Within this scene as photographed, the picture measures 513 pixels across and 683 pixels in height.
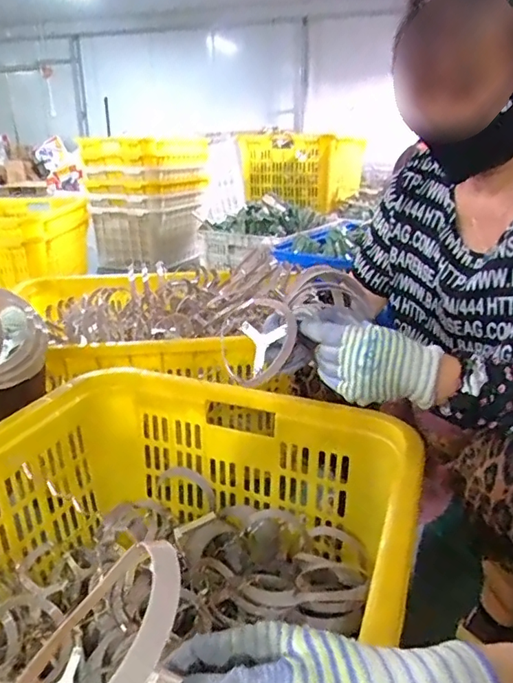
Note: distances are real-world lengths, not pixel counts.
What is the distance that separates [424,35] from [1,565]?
35.28 inches

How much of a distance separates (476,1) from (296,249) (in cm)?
152.4

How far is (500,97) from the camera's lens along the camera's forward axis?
1.836 feet

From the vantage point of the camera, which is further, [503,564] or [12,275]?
[12,275]

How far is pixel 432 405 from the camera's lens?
0.58 m

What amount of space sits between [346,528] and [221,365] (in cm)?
43.7

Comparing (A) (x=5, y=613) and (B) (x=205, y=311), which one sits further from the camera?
(B) (x=205, y=311)

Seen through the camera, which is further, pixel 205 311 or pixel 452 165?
pixel 205 311

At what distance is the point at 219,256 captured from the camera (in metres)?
2.50

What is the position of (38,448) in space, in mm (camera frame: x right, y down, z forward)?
(-352, 172, 835)

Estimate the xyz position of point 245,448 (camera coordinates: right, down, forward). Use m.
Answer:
(-0.018, 0.185, 0.894)

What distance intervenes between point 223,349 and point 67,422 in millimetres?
350

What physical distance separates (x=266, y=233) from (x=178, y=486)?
1585 millimetres

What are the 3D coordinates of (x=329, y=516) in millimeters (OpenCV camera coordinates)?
(122, 293, 867)

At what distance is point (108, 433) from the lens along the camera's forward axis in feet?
3.19

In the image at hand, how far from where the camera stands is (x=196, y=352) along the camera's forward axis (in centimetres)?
111.2

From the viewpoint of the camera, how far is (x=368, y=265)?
89.9 centimetres

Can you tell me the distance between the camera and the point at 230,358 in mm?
1107

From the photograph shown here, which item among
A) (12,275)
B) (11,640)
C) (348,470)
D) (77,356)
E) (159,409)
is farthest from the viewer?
(12,275)

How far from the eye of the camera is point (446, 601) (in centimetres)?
102.3

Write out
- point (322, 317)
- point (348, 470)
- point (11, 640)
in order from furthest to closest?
point (348, 470) → point (11, 640) → point (322, 317)

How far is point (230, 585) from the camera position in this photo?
0.83 meters

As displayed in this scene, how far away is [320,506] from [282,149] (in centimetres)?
233.7
